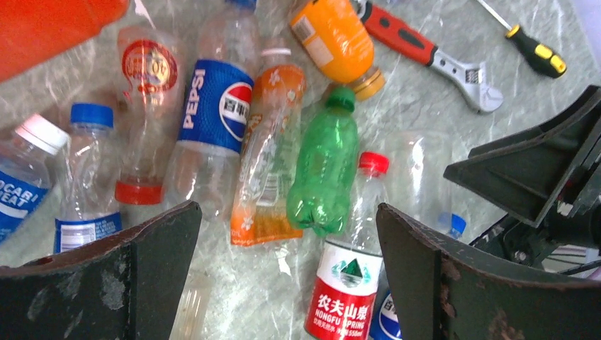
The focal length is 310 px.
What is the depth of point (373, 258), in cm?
29.5
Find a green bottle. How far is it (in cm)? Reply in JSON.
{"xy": [318, 201], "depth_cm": 26.7}
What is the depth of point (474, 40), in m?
0.424
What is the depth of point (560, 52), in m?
0.474
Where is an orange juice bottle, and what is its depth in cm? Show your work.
Pixel: (326, 25)
Edge pixels: (313, 60), (365, 30)
Span in the image = √((365 - 313)² + (60 - 30)²) = 60 px
Physical span ≈ 5.9 cm
Distance from the camera = focal length × physical span / span in the image = 310 × 5.9 / 60 = 30.5 cm
